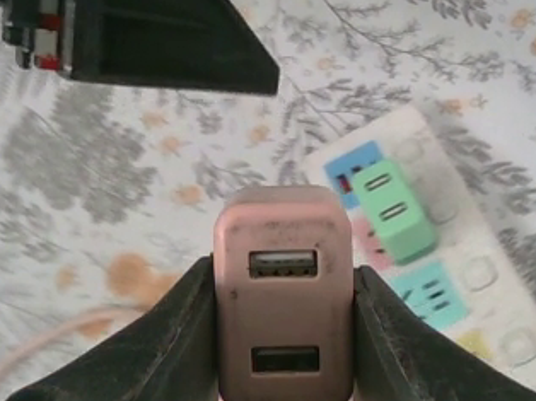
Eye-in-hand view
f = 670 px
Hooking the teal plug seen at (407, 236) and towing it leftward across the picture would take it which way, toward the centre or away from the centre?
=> toward the centre
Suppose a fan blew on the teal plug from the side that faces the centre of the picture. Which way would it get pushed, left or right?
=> right
